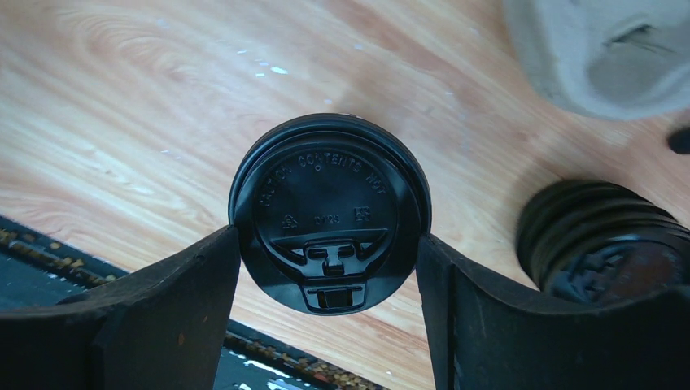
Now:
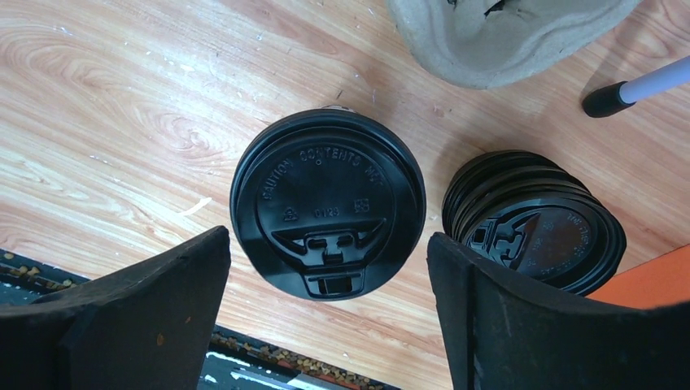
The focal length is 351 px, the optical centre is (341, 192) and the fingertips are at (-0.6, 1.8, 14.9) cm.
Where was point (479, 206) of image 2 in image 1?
[570, 236]
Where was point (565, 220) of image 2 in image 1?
[660, 256]
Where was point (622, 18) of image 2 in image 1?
out of view
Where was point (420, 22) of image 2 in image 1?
[568, 49]
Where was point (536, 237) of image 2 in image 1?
[626, 271]
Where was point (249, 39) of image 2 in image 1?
[348, 47]
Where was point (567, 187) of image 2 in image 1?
[668, 222]
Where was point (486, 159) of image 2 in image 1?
[571, 188]
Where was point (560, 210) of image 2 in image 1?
[657, 246]
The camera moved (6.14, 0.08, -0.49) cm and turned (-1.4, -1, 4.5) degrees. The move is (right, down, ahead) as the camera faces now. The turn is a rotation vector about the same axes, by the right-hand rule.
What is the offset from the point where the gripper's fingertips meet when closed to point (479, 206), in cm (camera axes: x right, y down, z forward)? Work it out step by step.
Same point in image 1: (570, 236)
Lens distortion: small
Without the rotation = (570, 236) rotated by (1.4, 1, -4.5) degrees = (581, 209)
Shift in x = 581 - 479 = 102 px
Pixels from centre = 581 - 341 = 240 px
Depth = (focal length * move right - pixels from centre * move ahead) / shift = (351 * 6.14 - 240 * (-0.49)) / 102 = (2155.14 - (-117.6)) / 102 = 2272.74 / 102 = 22.3 cm
Right of the camera = (x - centre x) * depth / focal length = (479 - 341) * 22.3 / 351 = 8.8 cm
Down from the camera = (y - centre y) * depth / focal length = (206 - 192) * 22.3 / 351 = 0.9 cm
Offset = (right, down, depth) - fingertips = (8.8, 0.9, 22.3) - (-0.6, 1.8, 14.9) = (9.4, -0.9, 7.4) cm
Would closing now pinch that exact spot? no
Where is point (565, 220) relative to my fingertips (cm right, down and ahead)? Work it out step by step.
Same point in image 1: (660, 256)
Lens distortion: small
Without the rotation = (660, 256) rotated by (1.4, 1, -4.5) degrees = (674, 222)
Shift in x = 674 - 565 = 109 px
Pixels from centre = 674 - 341 = 333 px
Depth = (focal length * move right - pixels from centre * move ahead) / shift = (351 * 6.14 - 333 * (-0.49)) / 109 = (2155.14 - (-163.17)) / 109 = 2318.31 / 109 = 21.3 cm
Right of the camera = (x - centre x) * depth / focal length = (565 - 341) * 21.3 / 351 = 13.6 cm
Down from the camera = (y - centre y) * depth / focal length = (220 - 192) * 21.3 / 351 = 1.7 cm
Offset = (right, down, depth) - fingertips = (13.6, 1.7, 21.3) - (-0.6, 1.8, 14.9) = (14.2, -0.1, 6.4) cm
Would closing now pinch that exact spot? no
